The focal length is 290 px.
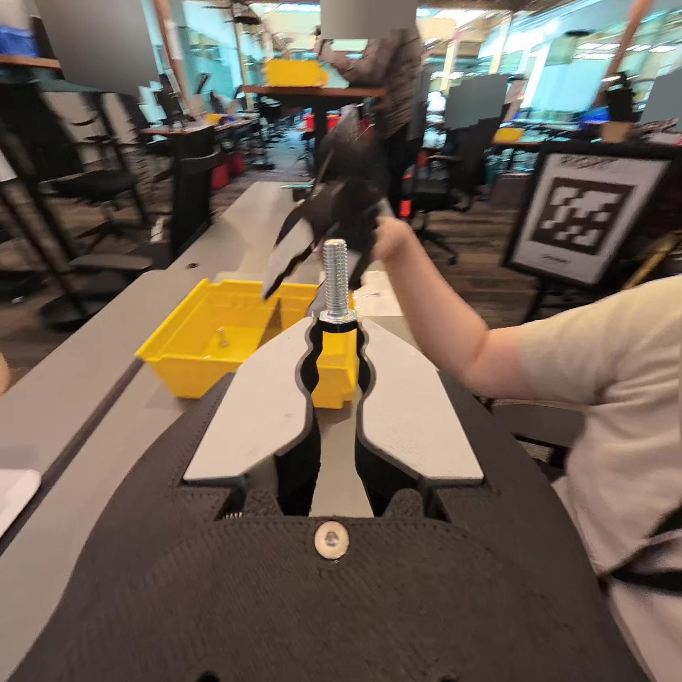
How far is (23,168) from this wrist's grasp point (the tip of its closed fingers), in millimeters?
2694

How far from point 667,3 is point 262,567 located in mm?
8194

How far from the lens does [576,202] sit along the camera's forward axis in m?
0.651

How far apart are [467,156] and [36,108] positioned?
9.889 feet

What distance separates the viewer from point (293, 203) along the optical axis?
1.421 metres

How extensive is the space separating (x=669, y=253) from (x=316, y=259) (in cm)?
152.7

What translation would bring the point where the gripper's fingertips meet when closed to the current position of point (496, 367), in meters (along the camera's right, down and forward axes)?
(0.212, 0.045, 0.247)

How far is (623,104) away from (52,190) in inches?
163.14

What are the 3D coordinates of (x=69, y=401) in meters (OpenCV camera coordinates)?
(-0.417, 0.094, 0.439)

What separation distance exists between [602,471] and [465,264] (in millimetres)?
2427

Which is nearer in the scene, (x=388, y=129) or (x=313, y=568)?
(x=313, y=568)

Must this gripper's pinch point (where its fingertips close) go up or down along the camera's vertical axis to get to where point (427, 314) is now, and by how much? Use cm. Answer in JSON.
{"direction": "up", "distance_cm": 2.8}

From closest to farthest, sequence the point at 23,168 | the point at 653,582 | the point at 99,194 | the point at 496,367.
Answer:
the point at 653,582 → the point at 496,367 → the point at 23,168 → the point at 99,194

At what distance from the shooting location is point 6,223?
1783 mm

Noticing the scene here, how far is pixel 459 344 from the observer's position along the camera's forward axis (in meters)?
0.406

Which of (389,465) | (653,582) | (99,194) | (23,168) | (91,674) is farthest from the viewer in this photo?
(99,194)

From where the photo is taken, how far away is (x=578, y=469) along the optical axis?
0.355 meters

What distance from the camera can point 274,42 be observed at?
4.734 m

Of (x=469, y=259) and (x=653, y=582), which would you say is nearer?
(x=653, y=582)

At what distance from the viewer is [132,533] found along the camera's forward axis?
0.054m

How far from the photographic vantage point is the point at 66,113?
7.756 feet

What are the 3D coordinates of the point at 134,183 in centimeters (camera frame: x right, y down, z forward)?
(-167.1, -127.6, 231.8)

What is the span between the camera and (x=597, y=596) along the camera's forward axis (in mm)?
47

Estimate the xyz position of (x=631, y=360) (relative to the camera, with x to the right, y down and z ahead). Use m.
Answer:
(0.287, 0.019, 0.283)

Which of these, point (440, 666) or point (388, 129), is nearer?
point (440, 666)

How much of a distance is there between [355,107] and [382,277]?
2.477 metres

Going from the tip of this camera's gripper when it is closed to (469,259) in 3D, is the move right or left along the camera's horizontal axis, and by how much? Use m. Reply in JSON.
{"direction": "right", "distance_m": 1.150}
